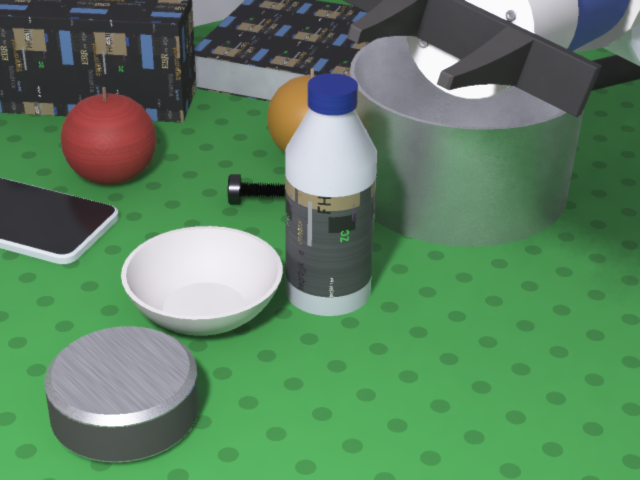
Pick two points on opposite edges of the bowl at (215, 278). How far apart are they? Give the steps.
True span ≈ 9.9 cm
Opposite edges: (126, 290), (282, 270)
Apparent span = sqrt((282 - 126)^2 + (290 - 270)^2) = 157 px
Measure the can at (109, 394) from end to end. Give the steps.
True span ≈ 8.2 cm
Opposite edges: (47, 400), (197, 388)
Apparent span = sqrt((197 - 47)^2 + (400 - 388)^2) = 150 px
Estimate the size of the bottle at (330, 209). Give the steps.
True span ≈ 15.8 cm
Opposite edges: (330, 73), (330, 315)
Apparent span = 315 - 73 = 242 px
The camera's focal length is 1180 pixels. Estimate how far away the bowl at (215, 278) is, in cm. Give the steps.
Distance from the camera = focal length * true span / apparent span = 1180 * 9.9 / 157 = 74.4 cm
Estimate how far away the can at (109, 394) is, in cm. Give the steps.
Distance from the camera = focal length * true span / apparent span = 1180 * 8.2 / 150 = 64.5 cm
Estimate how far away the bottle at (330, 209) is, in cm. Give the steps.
Distance from the camera = focal length * true span / apparent span = 1180 * 15.8 / 242 = 77.0 cm
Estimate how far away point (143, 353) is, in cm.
67.3
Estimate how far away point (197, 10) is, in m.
1.408
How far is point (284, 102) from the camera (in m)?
0.893
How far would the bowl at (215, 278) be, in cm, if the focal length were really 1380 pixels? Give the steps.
Distance from the camera = focal length * true span / apparent span = 1380 * 9.9 / 157 = 87.0 cm
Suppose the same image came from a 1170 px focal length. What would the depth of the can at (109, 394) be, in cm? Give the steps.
Distance from the camera = focal length * true span / apparent span = 1170 * 8.2 / 150 = 64.0 cm
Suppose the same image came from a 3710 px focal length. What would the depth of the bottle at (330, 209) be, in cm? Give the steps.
Distance from the camera = focal length * true span / apparent span = 3710 * 15.8 / 242 = 242.2 cm
